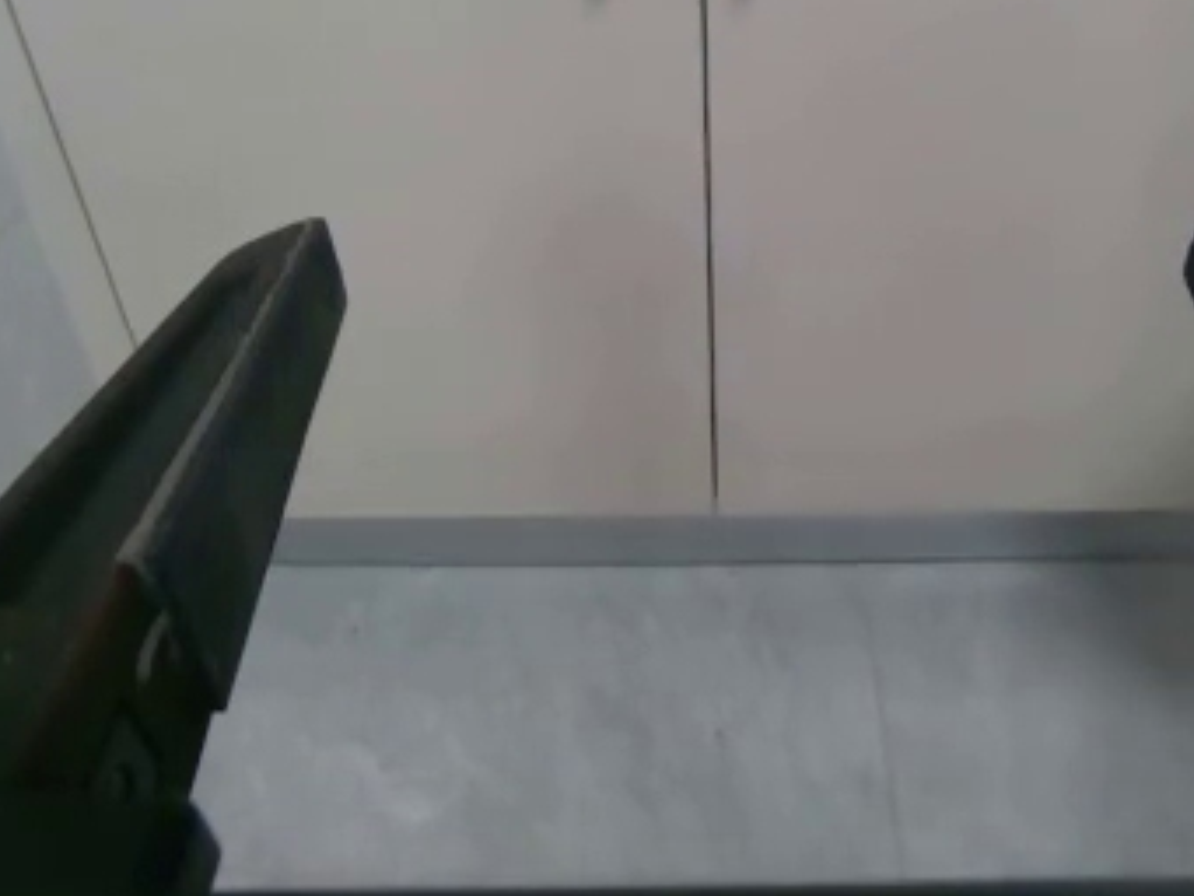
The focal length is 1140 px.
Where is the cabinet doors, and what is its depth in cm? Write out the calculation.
Pixel: (691, 43)
Edge pixels: (42, 91), (700, 76)
Size in pixels = sqrt((700 - 42)^2 + (91 - 76)^2) = 658 px
True size ≈ 39.3 cm
Distance = focal length * true size / size in pixels = 1140 * 39.3 / 658 = 68.1 cm
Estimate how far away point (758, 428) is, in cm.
85.4
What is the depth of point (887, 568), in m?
0.979
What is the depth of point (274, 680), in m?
0.920
